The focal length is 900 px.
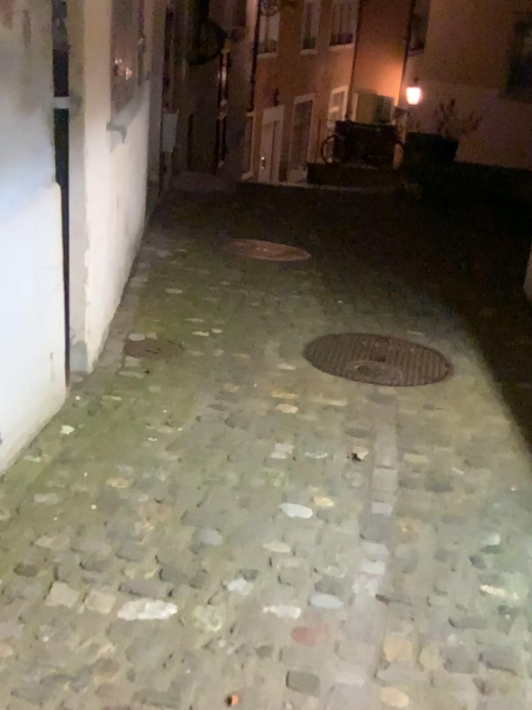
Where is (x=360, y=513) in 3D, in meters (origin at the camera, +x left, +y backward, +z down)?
(-0.29, -2.74, 0.48)

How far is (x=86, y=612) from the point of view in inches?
83.2

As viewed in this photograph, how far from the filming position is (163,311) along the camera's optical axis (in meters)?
4.51

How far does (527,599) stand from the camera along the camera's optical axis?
2330 millimetres

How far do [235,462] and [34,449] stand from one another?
65 cm

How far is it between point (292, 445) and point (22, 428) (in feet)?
3.03

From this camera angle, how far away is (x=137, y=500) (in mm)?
2660

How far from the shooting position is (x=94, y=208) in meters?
3.50

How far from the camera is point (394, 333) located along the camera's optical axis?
4.58 metres

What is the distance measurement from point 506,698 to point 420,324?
118 inches

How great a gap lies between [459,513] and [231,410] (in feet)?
3.30

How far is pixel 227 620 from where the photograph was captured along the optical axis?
7.04 ft

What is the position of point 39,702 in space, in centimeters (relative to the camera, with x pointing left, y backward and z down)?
(46, -180, 70)

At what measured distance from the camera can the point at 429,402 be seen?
12.2 feet

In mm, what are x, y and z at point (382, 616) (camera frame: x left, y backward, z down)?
(-289, -2220, 650)

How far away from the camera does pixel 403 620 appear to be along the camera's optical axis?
221 centimetres

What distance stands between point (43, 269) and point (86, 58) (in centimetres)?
80
